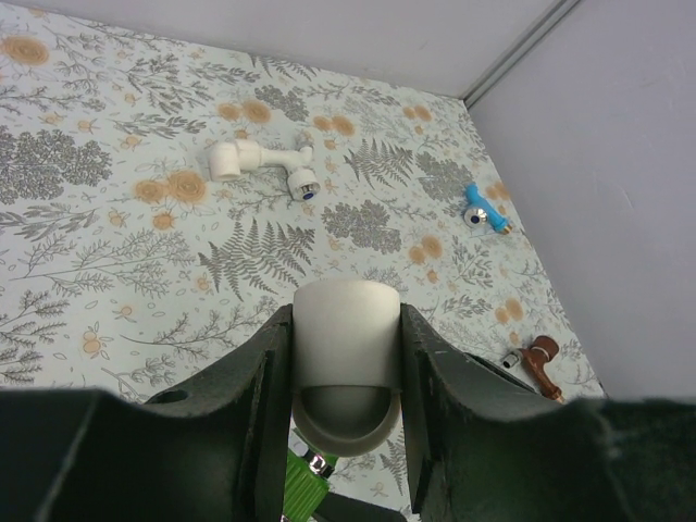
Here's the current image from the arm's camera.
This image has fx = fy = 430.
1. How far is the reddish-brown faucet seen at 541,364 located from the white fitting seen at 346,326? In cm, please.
61.0 cm.
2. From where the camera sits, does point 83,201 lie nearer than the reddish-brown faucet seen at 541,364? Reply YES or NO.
YES.
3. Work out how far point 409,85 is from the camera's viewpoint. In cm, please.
83.8 cm.
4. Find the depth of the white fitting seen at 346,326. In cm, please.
12.4 cm.
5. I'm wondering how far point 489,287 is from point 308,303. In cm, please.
61.6 cm.
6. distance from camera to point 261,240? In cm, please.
51.1 cm.
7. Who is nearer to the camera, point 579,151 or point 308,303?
Point 308,303.
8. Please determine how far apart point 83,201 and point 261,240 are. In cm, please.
18.7 cm.
